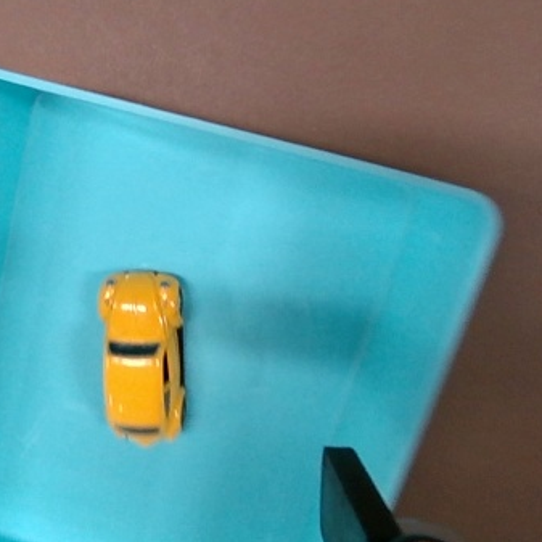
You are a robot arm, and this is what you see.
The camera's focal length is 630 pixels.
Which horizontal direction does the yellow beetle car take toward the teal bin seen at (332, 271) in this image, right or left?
Right.
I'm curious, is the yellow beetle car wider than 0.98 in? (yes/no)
Yes.
